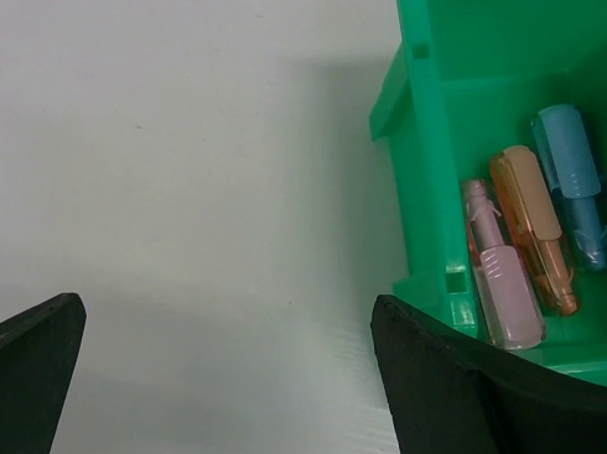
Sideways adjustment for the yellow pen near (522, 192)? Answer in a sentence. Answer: To line the gripper up with the yellow pen, it needs to move 14.0 cm to the right.
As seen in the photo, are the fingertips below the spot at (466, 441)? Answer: No.
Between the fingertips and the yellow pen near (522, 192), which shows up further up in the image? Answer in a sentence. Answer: In the image, the yellow pen near (522, 192) appears further up.
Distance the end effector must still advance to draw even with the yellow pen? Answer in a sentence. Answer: The approach depth from the fingertips to the yellow pen is about 8.6 cm.
